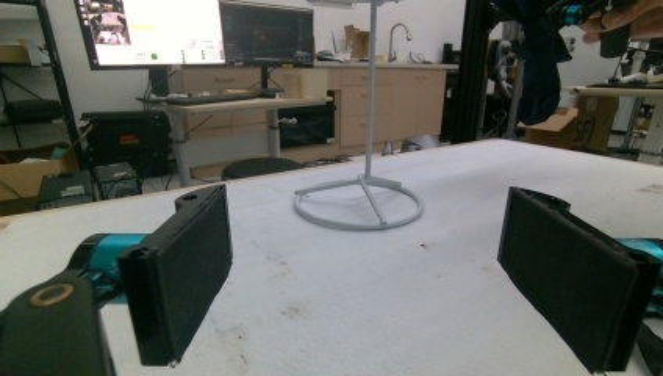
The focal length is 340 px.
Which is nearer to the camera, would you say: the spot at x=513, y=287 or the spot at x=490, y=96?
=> The spot at x=513, y=287
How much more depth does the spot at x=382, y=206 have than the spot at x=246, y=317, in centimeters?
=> 16.2 cm
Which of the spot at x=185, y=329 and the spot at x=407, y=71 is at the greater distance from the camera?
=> The spot at x=407, y=71
